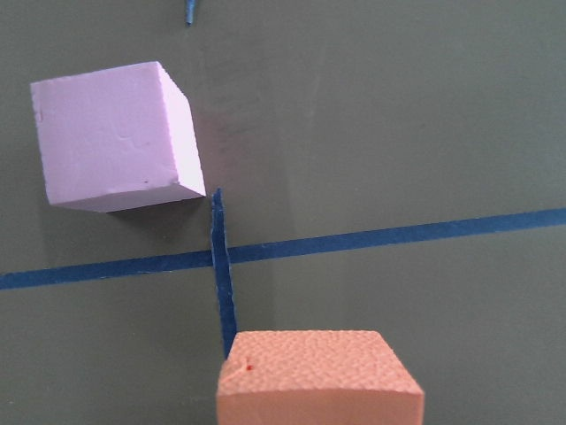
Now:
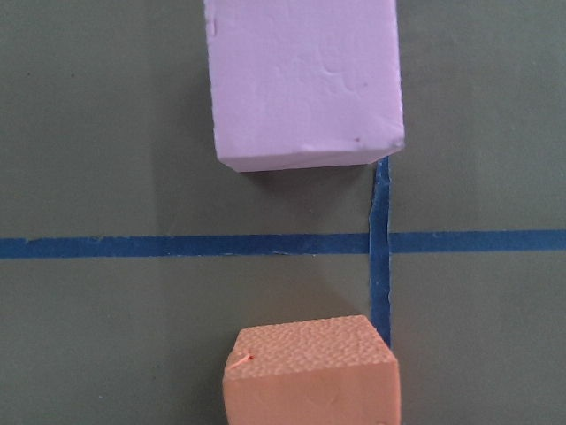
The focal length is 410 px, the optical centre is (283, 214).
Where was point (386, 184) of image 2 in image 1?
[220, 210]
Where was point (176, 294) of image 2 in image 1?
[64, 314]
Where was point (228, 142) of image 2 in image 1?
[56, 192]
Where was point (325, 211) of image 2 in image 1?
[175, 236]
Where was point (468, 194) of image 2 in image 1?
[285, 211]
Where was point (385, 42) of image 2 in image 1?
[159, 114]
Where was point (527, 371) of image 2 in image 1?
hidden
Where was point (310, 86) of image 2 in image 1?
[110, 148]
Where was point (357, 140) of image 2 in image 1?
[146, 182]
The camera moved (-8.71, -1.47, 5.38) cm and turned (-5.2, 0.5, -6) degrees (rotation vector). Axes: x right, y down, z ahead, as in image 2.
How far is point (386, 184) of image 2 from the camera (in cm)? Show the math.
Same point in image 1: (220, 210)
Lens distortion: small
Corrected for the turn = (220, 210) rotated by (5.2, -0.5, 6) degrees = (219, 166)
Shift in x = 219 - 386 = -167 px
Pixels from centre = 219 - 283 = -64 px
Depth = (focal length * move right - pixels from centre * move ahead) / shift = (410 * (-8.71) - (-64) * 5.38) / (-167) = (-3571.1 - (-344.32)) / (-167) = -3226.78 / (-167) = 19.3 cm
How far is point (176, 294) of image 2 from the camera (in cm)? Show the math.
Same point in image 1: (64, 314)
Lens distortion: small
Corrected for the turn = (64, 314) rotated by (5.2, -0.5, 6) degrees = (56, 253)
Shift in x = 56 - 176 = -120 px
Pixels from centre = 56 - 283 = -227 px
Depth = (focal length * move right - pixels from centre * move ahead) / shift = (410 * (-8.71) - (-227) * 5.38) / (-120) = (-3571.1 - (-1221.26)) / (-120) = -2349.84 / (-120) = 19.6 cm
